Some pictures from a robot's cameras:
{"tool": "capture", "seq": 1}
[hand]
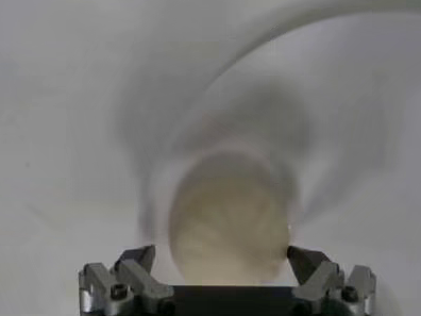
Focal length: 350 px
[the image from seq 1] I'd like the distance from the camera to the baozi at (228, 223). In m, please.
approx. 0.223 meters
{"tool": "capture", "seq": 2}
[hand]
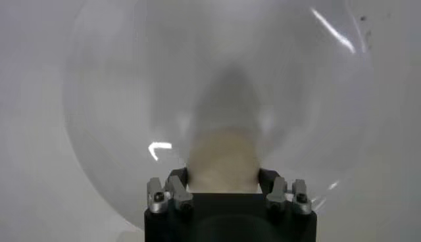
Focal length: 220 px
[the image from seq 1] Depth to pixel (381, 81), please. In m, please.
approx. 0.236 meters
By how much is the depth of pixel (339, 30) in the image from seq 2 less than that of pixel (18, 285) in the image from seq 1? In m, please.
0.041 meters
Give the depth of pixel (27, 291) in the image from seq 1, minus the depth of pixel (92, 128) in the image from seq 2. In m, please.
0.037 meters
